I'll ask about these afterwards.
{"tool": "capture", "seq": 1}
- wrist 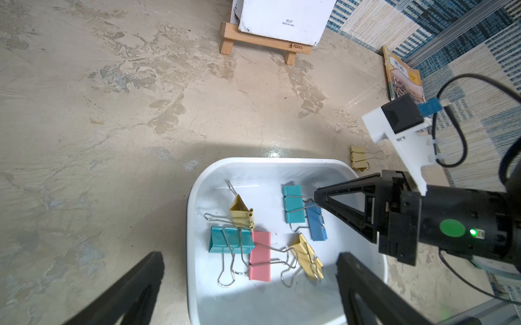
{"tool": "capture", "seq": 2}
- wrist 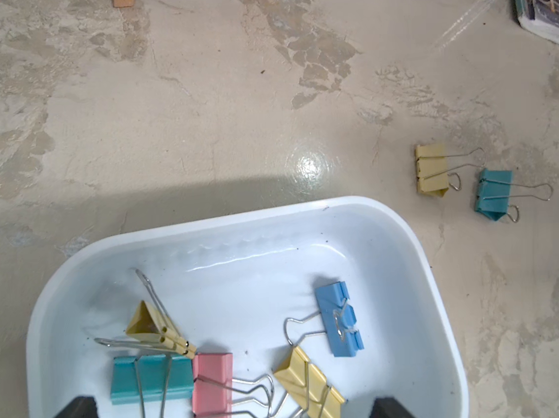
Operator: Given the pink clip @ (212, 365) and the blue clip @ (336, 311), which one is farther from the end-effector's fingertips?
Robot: The blue clip
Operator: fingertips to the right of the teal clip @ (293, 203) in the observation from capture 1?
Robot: No
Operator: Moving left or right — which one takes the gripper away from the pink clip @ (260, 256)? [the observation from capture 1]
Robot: Left
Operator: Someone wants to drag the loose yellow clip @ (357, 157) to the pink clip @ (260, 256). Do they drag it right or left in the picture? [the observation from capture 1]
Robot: Left
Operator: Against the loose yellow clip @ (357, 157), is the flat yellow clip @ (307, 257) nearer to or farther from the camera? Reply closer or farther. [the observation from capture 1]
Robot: Closer
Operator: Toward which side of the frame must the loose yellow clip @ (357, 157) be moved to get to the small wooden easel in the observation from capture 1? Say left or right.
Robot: Left
